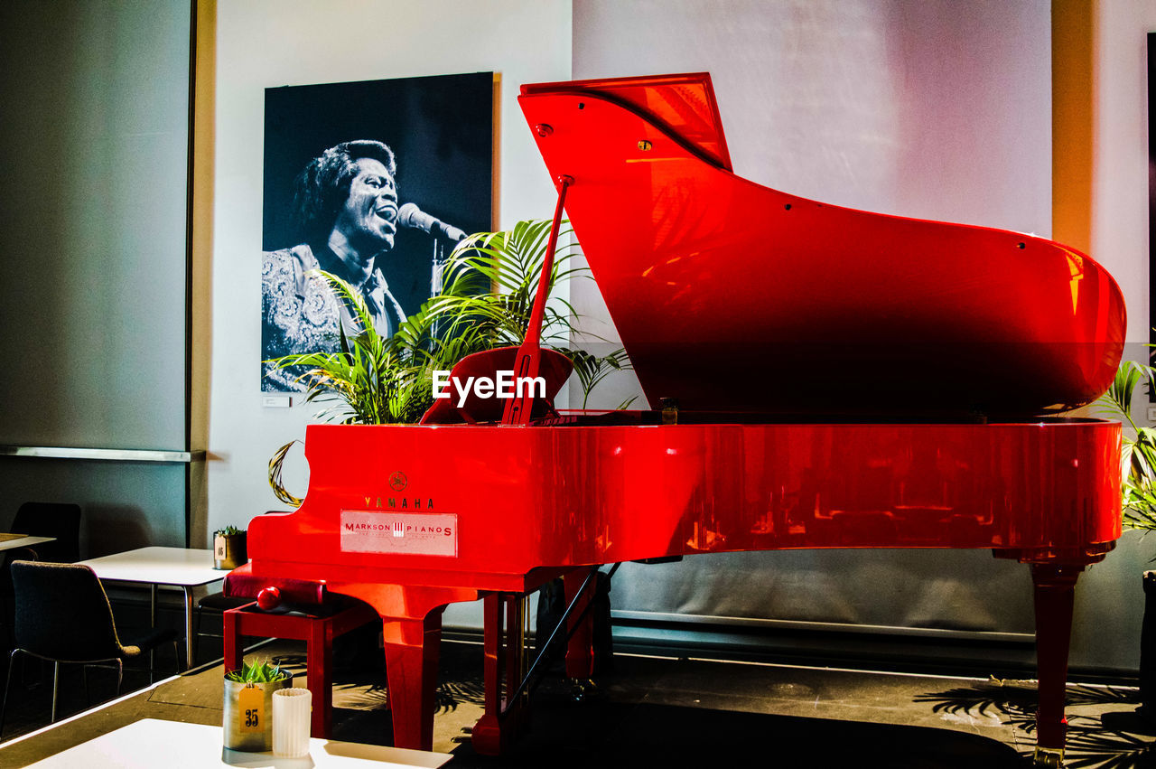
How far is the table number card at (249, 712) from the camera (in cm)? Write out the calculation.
Endpoints: (249, 683), (251, 733)
Actual size ≈ 8.0 cm
Apparent size = sqrt((251 - 249)^2 + (733 - 683)^2) = 50 px
Focal length ≈ 870 px
Distance from the camera = focal length * actual size / apparent size = 870 * 8.0 / 50 = 139.2 cm
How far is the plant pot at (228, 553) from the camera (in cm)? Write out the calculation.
Endpoints: (230, 534), (230, 570)
Actual size ≈ 13.8 cm
Apparent size = 570 - 534 = 36 px
Distance from the camera = focal length * actual size / apparent size = 870 * 13.8 / 36 = 333.5 cm
